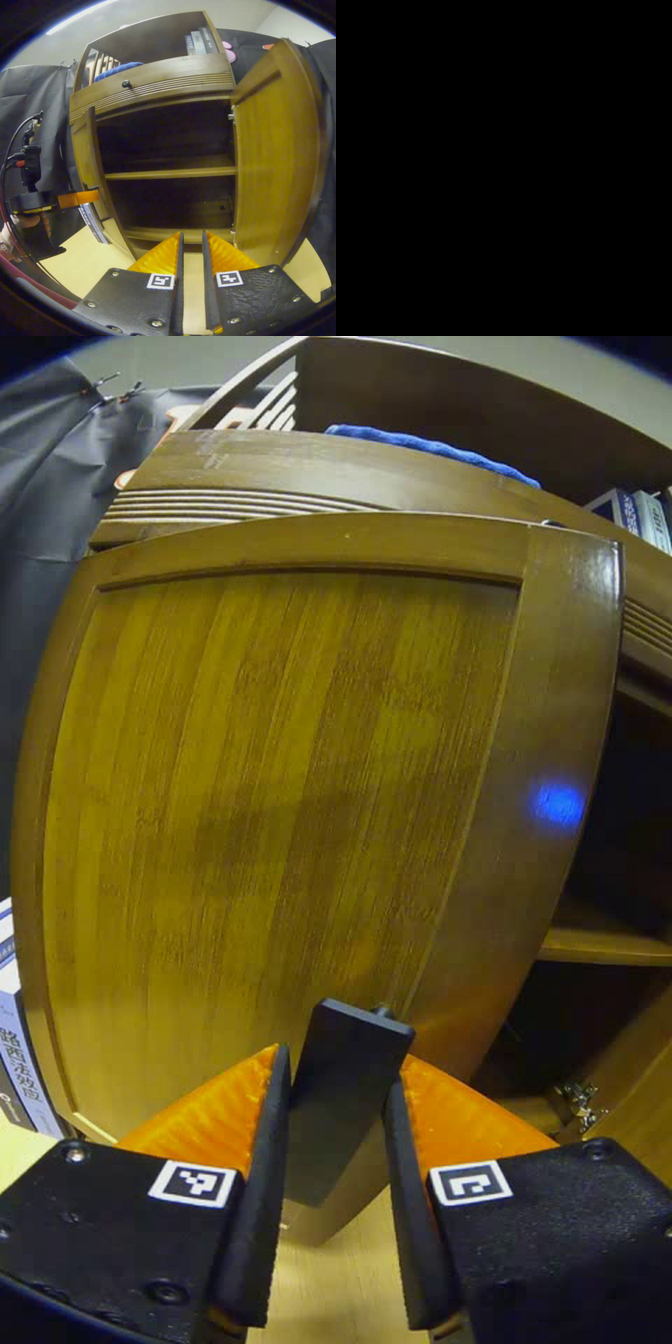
Question: If I'm looking through this camera, how far away is the cabinet near x=165, y=84 in inches? Tell me briefly.
Answer: Somewhere near 13.2 inches.

Question: At what distance from the camera does the table near x=94, y=261 appear in inches? Tell me briefly.
Answer: Maybe 18.1 inches.

Question: Please tell me the depth of the spot at x=159, y=223 as seen from the camera. (Unit: inches) Tell me briefly.
Answer: Roughly 25.0 inches from the viewpoint.

Question: what depth is the spot at x=251, y=109 at
(Unit: inches) Tell me briefly.
Answer: Depth: 7.6 inches.

Question: Quick one: depth of the spot at x=220, y=69 in inches? Tell me briefly.
Answer: About 11.4 inches from the camera.

